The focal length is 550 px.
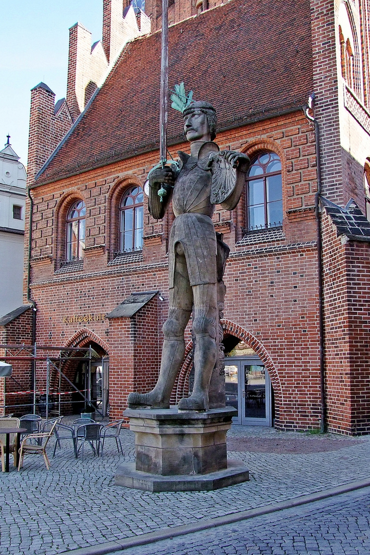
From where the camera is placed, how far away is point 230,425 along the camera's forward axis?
22.0 ft

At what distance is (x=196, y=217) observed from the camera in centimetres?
684

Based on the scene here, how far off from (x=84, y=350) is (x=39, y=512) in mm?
12445

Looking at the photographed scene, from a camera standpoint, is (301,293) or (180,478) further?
(301,293)

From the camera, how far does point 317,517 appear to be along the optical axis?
5109mm

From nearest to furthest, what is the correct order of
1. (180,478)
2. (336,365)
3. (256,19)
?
(180,478)
(336,365)
(256,19)

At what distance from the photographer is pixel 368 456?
8375mm

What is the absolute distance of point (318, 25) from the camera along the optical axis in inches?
530

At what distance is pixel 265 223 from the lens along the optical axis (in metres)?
14.0

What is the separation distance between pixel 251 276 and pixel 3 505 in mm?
8790

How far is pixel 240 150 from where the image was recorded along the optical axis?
1434 centimetres

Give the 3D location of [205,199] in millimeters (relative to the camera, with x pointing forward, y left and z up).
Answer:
(6922, -261, 984)

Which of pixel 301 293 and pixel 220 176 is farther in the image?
pixel 301 293

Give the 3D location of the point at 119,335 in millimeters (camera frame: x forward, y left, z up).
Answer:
(14281, 1698, -1512)

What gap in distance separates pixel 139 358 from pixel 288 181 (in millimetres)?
5790

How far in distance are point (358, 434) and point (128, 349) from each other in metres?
5.97

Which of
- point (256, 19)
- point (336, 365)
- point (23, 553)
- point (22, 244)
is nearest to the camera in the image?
point (23, 553)

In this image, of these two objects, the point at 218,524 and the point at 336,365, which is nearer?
the point at 218,524

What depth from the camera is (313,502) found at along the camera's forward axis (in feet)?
18.6

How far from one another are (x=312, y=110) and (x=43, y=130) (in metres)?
10.8

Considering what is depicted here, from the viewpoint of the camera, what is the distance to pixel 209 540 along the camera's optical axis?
4508 mm

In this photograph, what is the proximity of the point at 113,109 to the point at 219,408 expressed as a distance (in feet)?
50.2

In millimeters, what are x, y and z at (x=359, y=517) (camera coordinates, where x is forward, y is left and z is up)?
(5074, -1611, -2212)
